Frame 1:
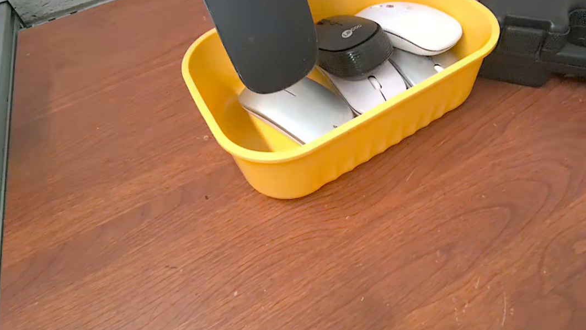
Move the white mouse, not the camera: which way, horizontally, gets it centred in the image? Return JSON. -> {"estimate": "left"}
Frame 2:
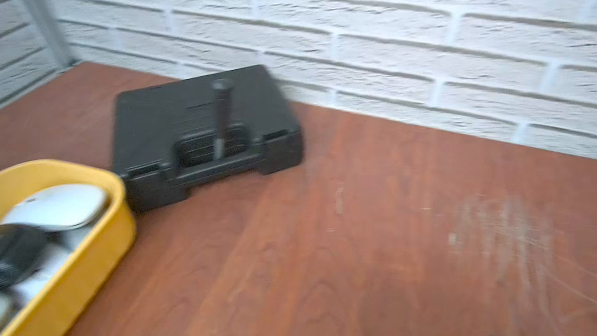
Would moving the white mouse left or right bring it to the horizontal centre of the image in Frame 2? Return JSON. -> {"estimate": "right"}
